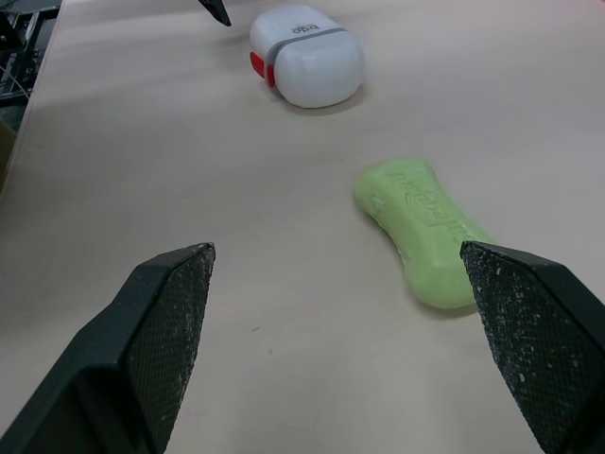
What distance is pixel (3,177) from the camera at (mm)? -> Maybe 241mm.
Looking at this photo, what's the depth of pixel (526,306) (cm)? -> Maybe 7.4cm.
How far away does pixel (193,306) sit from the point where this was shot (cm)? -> Estimated at 8.6cm.
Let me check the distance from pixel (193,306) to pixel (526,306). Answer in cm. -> 7.2cm
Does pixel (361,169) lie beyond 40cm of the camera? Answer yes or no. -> No.
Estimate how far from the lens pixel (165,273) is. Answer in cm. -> Depth: 7.3cm.
